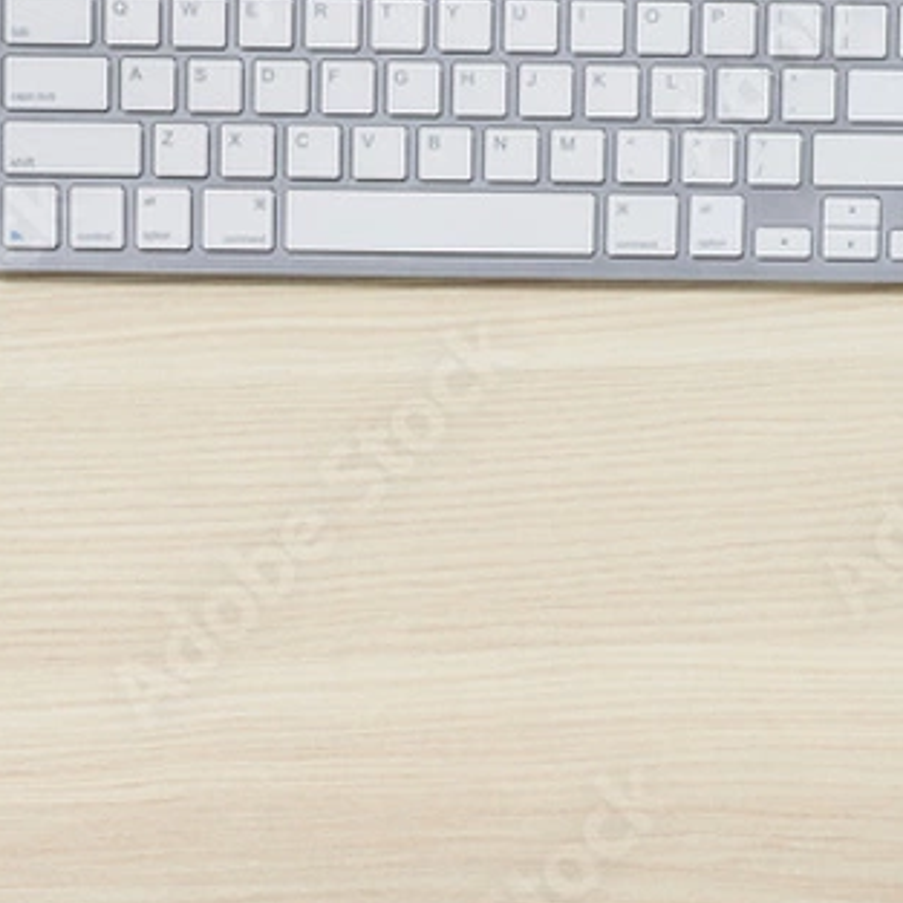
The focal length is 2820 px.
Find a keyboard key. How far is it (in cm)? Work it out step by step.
Position in the image: (442, 223)
Edges: (287, 220), (595, 223)
Size in the image = √((595 - 287)² + (223 - 220)²) = 308 px
True size ≈ 8.9 cm
Distance from the camera = focal length × true size / size in the image = 2820 × 8.9 / 308 = 81.5 cm
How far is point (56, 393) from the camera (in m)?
0.820
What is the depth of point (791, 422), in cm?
83.2
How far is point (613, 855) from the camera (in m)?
0.836
